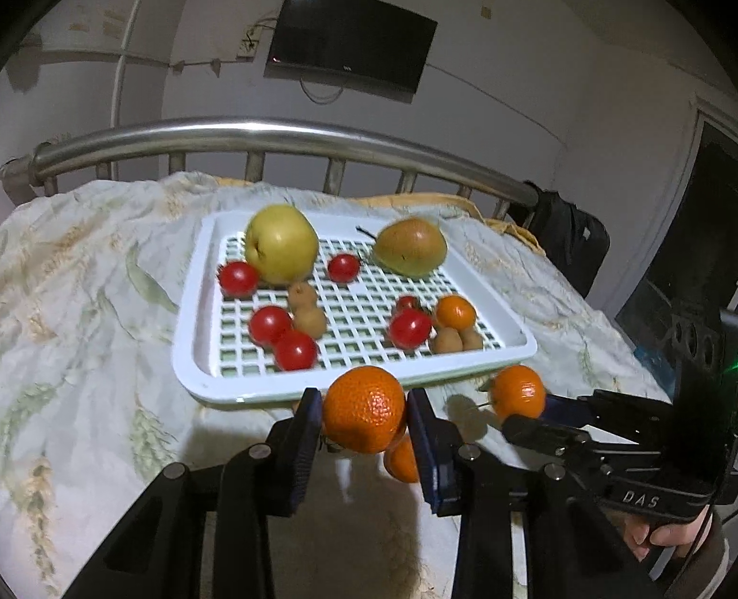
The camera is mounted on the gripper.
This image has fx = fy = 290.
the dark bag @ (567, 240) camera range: 699 millimeters
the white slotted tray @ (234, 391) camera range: 141 millimeters
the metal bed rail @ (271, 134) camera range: 388 millimeters
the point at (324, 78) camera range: 1125 millimeters
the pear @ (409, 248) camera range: 307 millimeters
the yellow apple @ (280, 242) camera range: 225 millimeters
